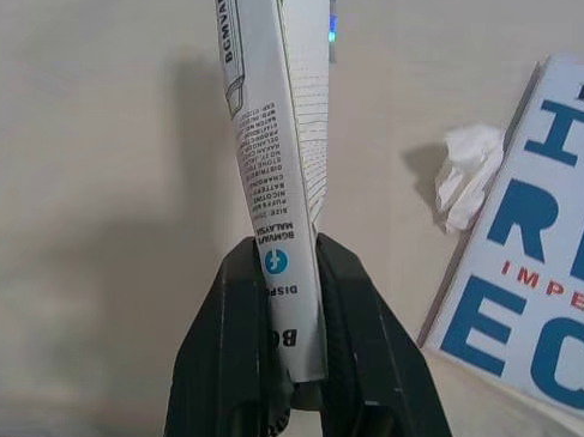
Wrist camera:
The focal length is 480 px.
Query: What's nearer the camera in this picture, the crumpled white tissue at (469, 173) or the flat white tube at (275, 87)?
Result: the flat white tube
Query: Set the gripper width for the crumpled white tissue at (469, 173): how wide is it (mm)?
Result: 27 mm
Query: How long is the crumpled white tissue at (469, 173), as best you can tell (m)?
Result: 0.05 m
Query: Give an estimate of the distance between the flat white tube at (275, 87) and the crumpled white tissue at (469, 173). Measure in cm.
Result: 18 cm
